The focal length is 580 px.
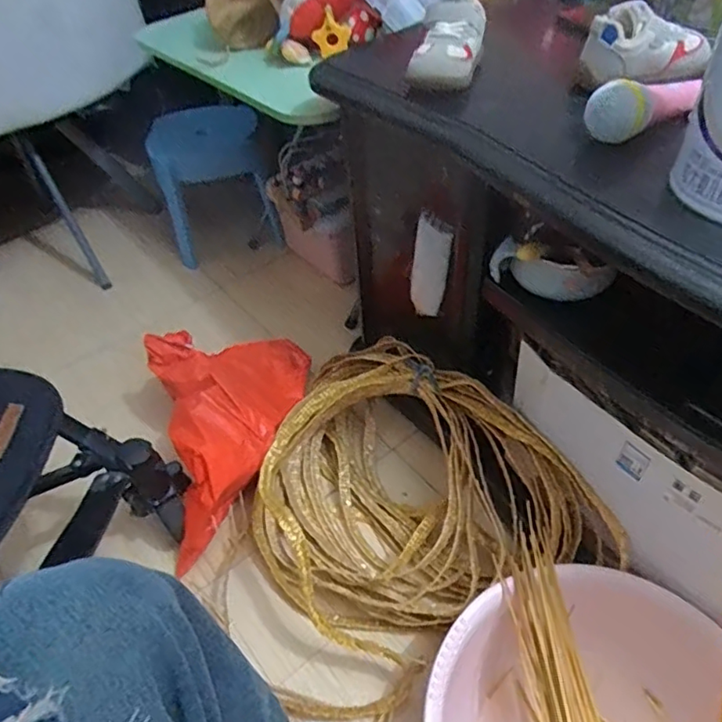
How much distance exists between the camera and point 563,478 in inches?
28.98

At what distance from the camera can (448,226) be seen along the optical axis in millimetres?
721

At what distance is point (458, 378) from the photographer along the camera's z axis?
0.782 m

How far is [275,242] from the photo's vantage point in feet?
4.376

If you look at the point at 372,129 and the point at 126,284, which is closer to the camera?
the point at 372,129

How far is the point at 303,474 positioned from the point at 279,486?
0.072m

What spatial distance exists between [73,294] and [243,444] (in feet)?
2.407

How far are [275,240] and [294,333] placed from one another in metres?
0.220

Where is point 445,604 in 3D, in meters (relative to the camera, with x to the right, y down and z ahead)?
(0.113, 0.322, 0.768)

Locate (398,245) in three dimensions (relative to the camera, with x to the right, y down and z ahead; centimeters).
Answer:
(5.5, -17.2, 86.1)

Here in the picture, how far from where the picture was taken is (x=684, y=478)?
1.873 ft

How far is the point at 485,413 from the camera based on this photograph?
763 mm

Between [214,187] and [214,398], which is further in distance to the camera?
[214,187]

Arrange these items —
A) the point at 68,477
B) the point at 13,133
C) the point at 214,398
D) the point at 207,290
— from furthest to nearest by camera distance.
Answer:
1. the point at 207,290
2. the point at 13,133
3. the point at 214,398
4. the point at 68,477

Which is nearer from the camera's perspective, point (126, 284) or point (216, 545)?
point (216, 545)

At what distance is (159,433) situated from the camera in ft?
3.312

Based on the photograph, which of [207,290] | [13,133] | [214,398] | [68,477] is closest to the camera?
[68,477]

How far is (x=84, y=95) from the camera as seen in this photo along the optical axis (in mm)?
1002

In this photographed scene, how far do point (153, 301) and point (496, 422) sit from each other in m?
0.822

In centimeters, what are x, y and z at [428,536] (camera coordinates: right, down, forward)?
(9.1, 23.6, 77.7)

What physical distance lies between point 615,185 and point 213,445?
573 mm

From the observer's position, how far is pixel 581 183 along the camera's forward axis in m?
0.528

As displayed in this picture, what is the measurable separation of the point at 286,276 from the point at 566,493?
0.856 metres
